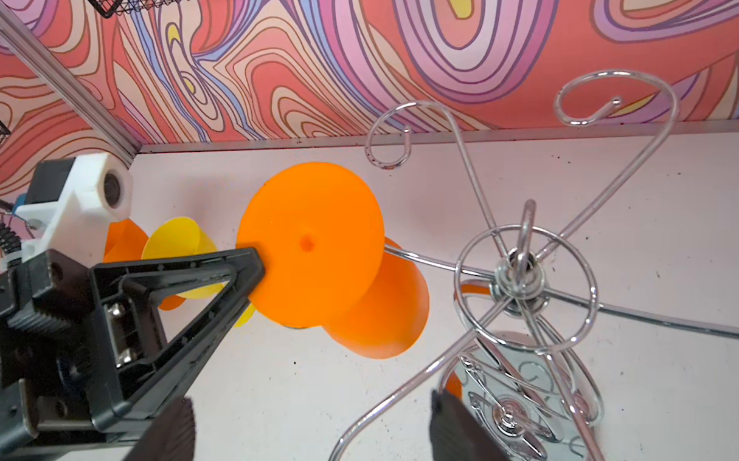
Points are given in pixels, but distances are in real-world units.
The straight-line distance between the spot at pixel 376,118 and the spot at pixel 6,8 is 67.4 cm.
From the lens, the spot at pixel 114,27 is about 60.7 cm away.
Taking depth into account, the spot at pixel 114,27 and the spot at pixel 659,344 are 84.4 cm apart.
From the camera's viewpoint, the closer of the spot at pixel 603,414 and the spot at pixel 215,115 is the spot at pixel 603,414.
